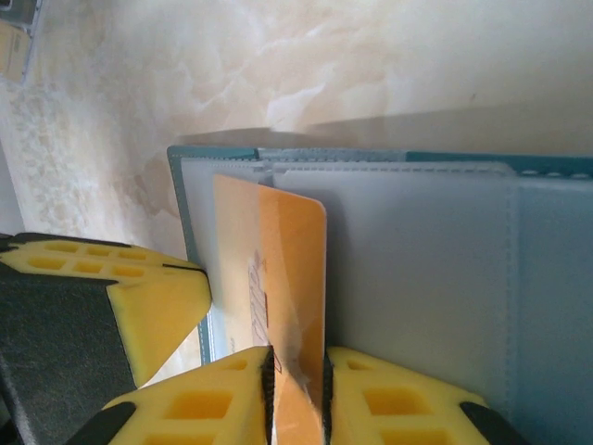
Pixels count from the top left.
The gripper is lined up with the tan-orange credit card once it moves 7 mm to the left and 30 mm up.
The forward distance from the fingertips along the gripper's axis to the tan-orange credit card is 16 mm.
